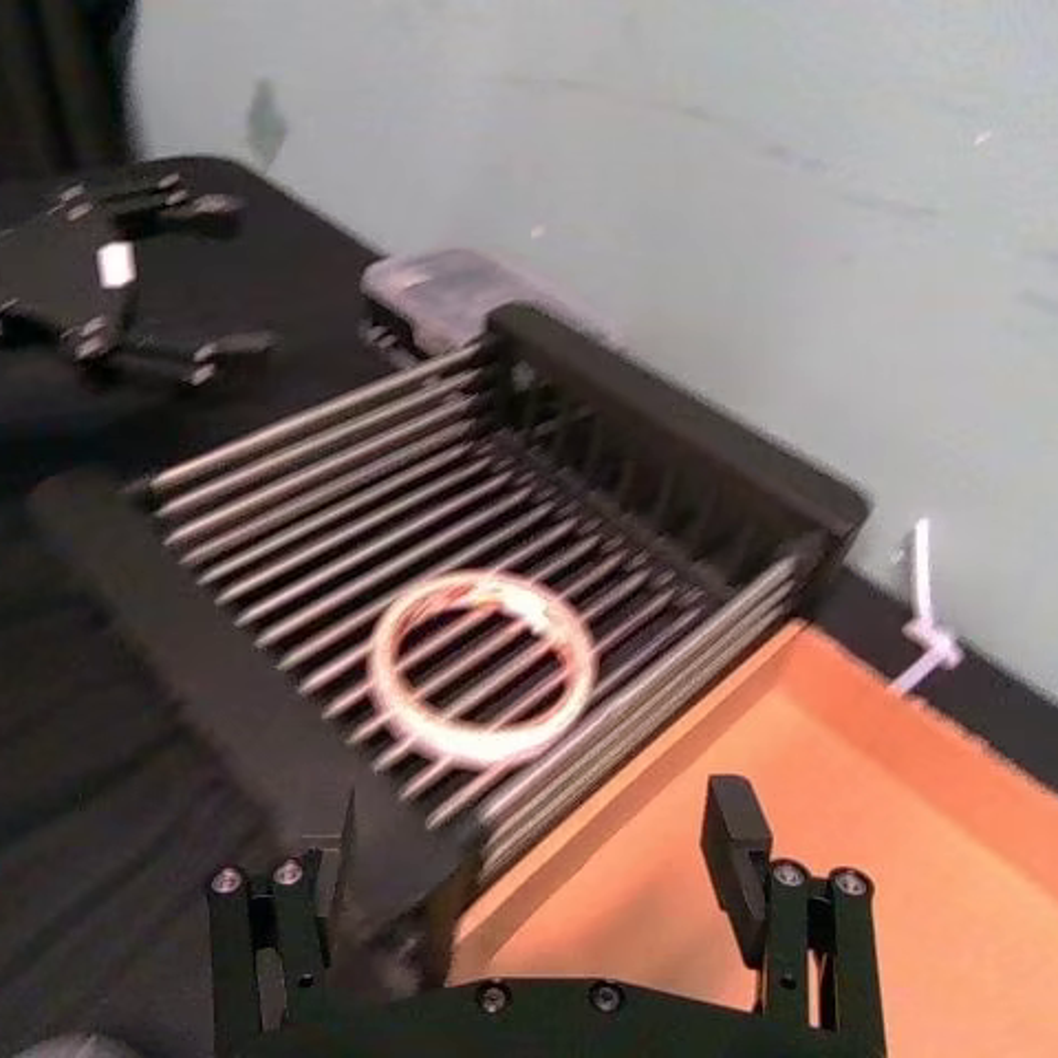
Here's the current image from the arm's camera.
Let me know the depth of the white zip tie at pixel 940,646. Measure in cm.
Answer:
40.7 cm
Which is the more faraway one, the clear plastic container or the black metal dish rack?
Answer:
The clear plastic container
